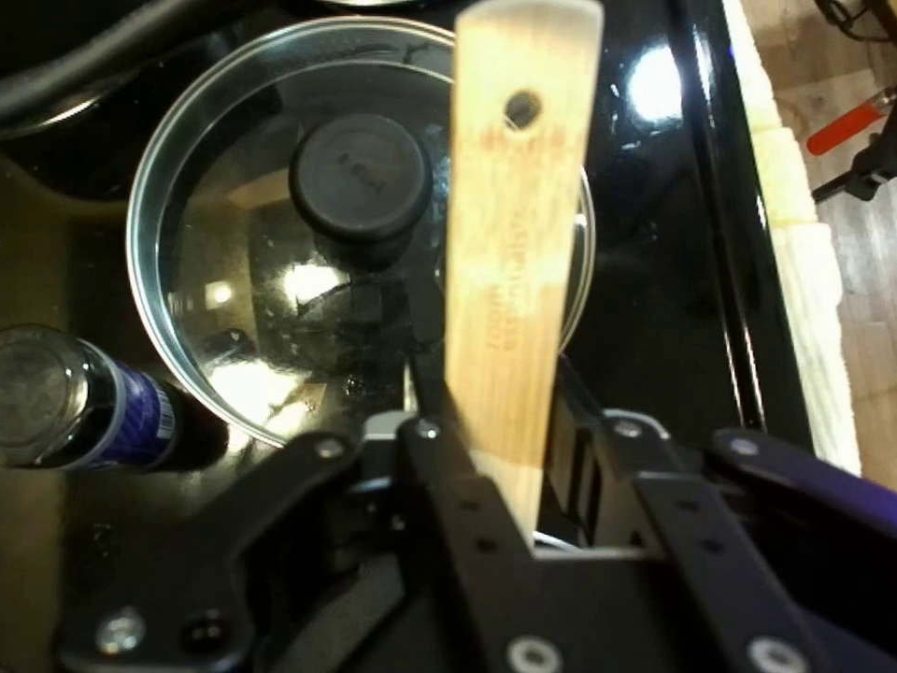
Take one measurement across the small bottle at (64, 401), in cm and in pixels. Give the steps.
Physical size ≈ 4.2 cm
Edge pixels: (62, 468), (68, 335)
Size in pixels = √((68 - 62)² + (468 - 335)²) = 133 px
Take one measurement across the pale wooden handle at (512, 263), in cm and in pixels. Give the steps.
Physical size ≈ 2.4 cm
Edge pixels: (448, 258), (568, 269)
Size in pixels = √((568 - 448)² + (269 - 258)²) = 121 px
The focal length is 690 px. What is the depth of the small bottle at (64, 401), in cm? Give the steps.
Depth = focal length · physical size / size in pixels = 690 · 4.2 / 133 = 21.8 cm
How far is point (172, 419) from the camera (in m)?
0.295
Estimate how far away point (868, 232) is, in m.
1.353
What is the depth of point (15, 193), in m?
0.344
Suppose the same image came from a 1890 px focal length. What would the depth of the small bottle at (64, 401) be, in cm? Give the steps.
Depth = focal length · physical size / size in pixels = 1890 · 4.2 / 133 = 59.7 cm
